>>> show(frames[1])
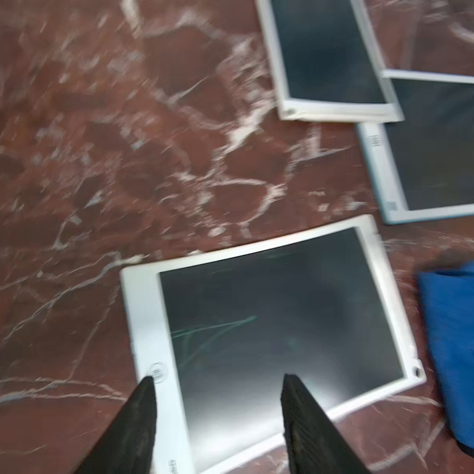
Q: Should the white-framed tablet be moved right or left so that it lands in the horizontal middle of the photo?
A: left
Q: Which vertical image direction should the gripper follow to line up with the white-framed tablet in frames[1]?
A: up
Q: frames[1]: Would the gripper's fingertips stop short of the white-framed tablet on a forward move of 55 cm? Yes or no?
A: no
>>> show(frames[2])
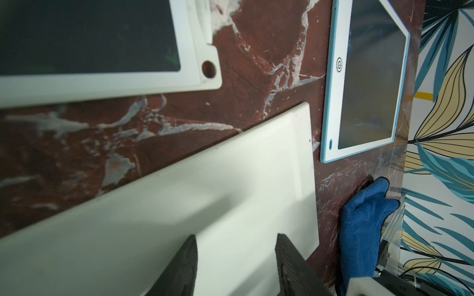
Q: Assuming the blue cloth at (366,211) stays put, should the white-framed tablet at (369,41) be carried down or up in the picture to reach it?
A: down
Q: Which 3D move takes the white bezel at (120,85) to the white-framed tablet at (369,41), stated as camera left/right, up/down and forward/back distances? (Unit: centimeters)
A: right by 20.9 cm; up by 9.9 cm; forward by 13.7 cm
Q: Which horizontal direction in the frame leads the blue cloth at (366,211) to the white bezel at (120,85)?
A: left
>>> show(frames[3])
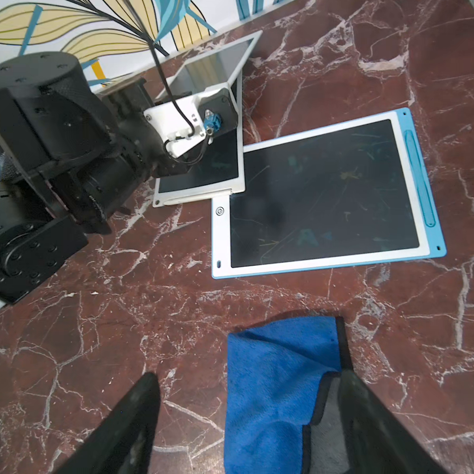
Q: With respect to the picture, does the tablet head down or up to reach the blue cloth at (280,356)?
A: down
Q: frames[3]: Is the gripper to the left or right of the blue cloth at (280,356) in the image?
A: left
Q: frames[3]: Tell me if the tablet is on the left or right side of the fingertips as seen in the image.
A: right
